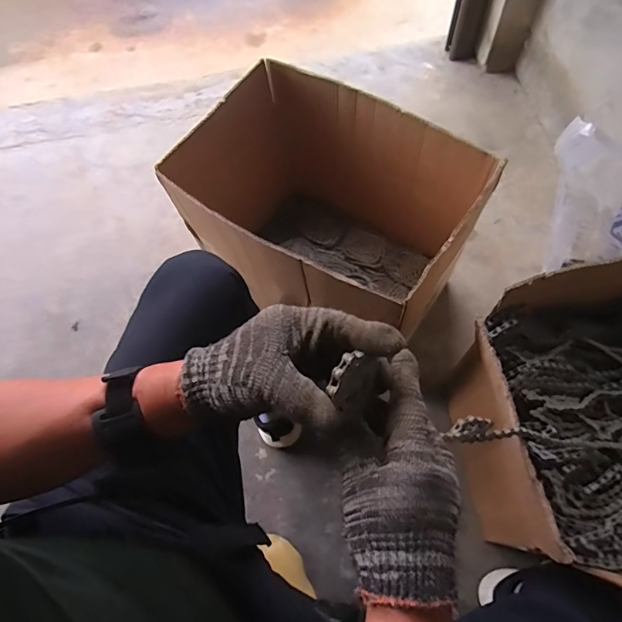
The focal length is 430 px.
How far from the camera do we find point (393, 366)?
34.6 centimetres

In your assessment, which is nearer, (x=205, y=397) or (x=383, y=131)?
(x=205, y=397)

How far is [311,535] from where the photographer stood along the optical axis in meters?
0.798

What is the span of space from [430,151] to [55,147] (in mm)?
1115

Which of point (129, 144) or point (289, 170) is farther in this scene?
point (129, 144)

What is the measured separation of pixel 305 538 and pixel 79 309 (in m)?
0.712

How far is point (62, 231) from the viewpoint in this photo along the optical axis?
111.0cm

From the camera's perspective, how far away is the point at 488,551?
0.783 metres

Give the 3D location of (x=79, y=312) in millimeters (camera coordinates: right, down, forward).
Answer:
(-540, 3, 1012)

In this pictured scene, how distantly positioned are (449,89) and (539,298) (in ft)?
2.820

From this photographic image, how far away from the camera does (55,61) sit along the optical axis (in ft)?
5.488

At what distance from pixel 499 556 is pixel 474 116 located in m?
1.056

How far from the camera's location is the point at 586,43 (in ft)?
3.164

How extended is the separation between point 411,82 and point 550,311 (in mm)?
905

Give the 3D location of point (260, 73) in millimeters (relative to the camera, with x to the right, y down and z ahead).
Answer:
(-90, -425, 778)

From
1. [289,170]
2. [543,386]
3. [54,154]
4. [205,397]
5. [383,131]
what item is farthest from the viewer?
[54,154]

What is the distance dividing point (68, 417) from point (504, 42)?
1.363m

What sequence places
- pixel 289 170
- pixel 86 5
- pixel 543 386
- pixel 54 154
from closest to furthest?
pixel 543 386, pixel 289 170, pixel 54 154, pixel 86 5

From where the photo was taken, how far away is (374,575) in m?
0.282

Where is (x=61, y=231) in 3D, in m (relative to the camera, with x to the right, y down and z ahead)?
(-0.637, -0.204, 1.110)

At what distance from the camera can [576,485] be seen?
1.852ft

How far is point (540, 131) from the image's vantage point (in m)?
1.159

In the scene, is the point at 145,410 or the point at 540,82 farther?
the point at 540,82
